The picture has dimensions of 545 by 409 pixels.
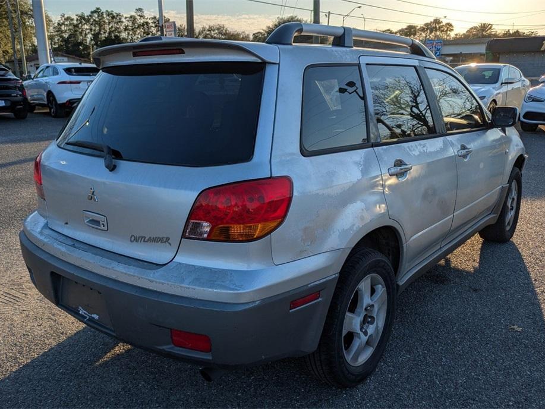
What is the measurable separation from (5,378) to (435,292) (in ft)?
9.88

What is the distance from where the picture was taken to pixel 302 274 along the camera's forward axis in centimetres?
218

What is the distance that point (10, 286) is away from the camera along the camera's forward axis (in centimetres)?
380

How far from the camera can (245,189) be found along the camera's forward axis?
2070 mm

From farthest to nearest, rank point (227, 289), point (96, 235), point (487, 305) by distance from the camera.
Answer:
point (487, 305) > point (96, 235) > point (227, 289)

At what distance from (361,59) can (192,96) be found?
41.5 inches

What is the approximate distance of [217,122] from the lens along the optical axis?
226cm

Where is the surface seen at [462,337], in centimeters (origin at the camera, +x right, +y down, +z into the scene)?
(124, 86, 324)

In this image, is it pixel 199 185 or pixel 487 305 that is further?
pixel 487 305

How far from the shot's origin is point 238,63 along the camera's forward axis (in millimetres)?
2321

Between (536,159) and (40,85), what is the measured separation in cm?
1429

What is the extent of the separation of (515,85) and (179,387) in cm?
1387

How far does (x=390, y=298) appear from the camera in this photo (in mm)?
2895

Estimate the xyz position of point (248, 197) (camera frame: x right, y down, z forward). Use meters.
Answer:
(-0.10, -0.03, 2.07)

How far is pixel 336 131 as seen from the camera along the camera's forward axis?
8.37 feet

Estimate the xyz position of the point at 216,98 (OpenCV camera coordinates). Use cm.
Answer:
(-26, -50, 230)

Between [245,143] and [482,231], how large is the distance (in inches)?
140

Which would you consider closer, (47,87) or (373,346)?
(373,346)

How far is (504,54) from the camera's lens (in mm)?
39420

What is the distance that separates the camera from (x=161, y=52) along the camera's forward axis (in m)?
2.48

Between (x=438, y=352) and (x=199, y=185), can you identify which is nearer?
(x=199, y=185)

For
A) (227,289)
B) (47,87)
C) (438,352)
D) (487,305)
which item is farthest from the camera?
(47,87)

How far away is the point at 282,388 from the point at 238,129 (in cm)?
144
